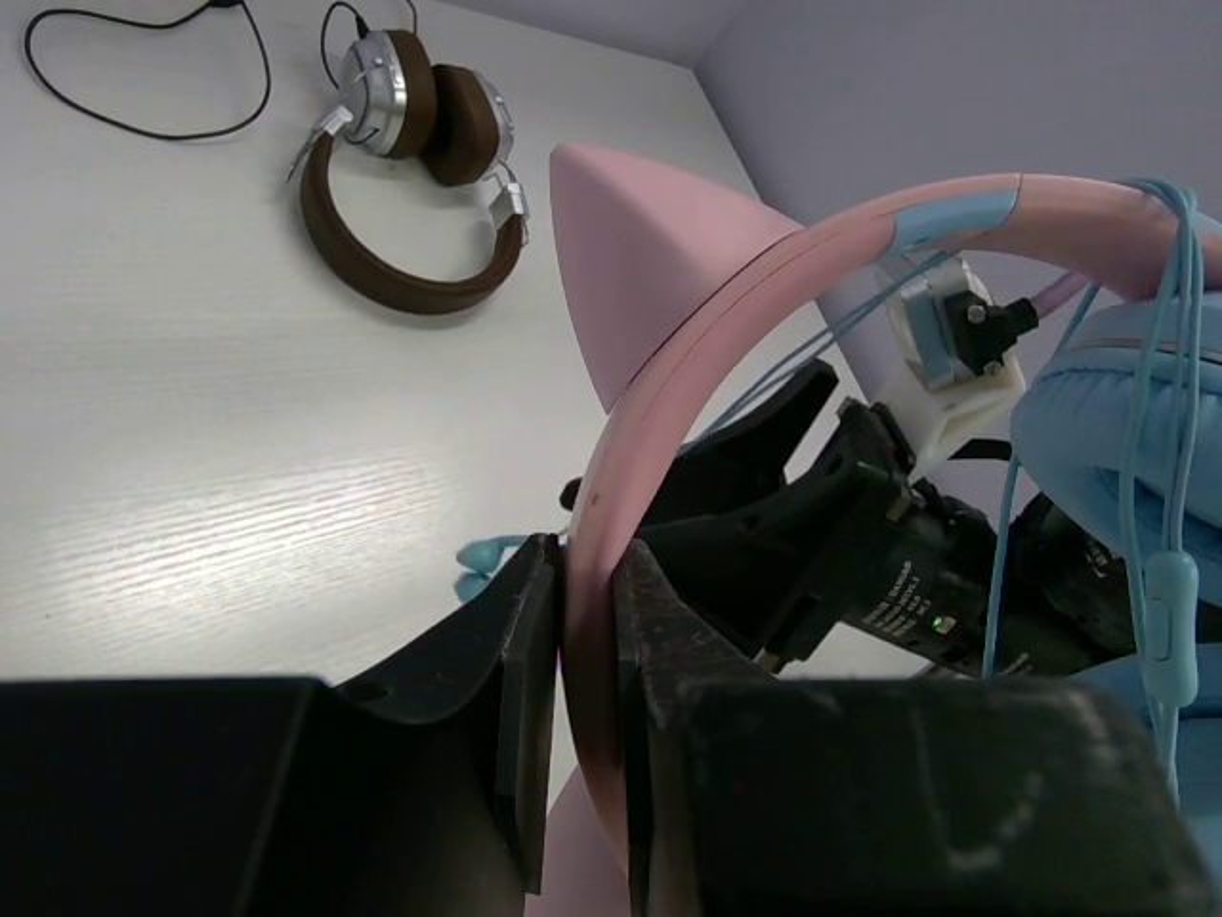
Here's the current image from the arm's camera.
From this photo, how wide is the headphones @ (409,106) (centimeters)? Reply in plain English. Probably around 14.9 centimetres.
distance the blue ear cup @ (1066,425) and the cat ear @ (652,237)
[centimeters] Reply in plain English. approx 8.5 centimetres
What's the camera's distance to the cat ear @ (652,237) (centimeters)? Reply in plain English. Close to 13.2 centimetres.
